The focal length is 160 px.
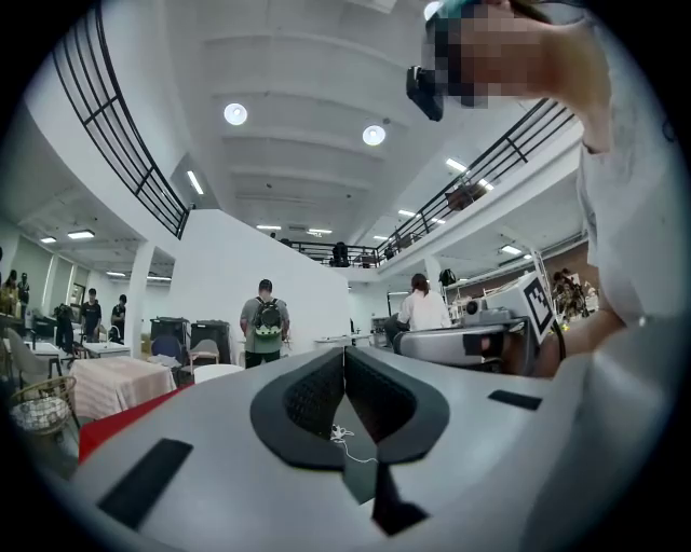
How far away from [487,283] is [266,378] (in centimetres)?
432.3

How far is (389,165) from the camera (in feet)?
13.457

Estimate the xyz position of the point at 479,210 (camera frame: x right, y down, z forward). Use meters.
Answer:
(2.375, -1.111, 2.266)

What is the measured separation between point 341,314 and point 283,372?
3263 millimetres

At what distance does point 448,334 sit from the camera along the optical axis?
0.388 feet

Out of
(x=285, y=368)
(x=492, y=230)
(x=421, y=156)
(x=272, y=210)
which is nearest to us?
(x=285, y=368)

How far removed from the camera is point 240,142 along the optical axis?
3021 mm

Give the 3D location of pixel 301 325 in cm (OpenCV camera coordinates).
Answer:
(-76.4, 91.9, 278.7)

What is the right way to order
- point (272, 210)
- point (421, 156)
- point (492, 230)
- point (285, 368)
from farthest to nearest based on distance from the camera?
point (272, 210) > point (421, 156) > point (492, 230) > point (285, 368)

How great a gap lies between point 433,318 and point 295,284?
2378 mm

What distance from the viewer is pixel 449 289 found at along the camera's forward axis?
123.37 inches

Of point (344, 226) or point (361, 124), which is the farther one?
point (344, 226)

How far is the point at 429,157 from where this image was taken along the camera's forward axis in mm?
3510

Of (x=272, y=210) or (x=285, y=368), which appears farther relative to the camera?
(x=272, y=210)

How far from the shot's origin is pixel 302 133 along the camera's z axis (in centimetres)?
320.1

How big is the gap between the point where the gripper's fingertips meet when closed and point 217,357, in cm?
234.7

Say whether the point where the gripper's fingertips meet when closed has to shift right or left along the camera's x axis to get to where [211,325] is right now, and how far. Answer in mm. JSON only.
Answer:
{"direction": "left", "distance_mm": 1938}

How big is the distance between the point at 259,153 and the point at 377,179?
11.554 ft

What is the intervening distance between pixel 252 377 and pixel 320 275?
10.660 ft

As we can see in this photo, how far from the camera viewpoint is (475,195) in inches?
98.51

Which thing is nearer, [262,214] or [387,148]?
[387,148]

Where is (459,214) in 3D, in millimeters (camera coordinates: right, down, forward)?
(2182, -1142, 2619)

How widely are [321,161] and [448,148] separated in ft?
11.322

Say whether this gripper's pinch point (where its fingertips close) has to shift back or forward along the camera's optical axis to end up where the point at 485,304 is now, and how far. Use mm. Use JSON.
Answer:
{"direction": "forward", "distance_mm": 56}

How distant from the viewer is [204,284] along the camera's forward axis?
2.504 metres

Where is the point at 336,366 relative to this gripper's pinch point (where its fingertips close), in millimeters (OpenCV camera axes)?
(-13, 5, -15)

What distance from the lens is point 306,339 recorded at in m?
2.731
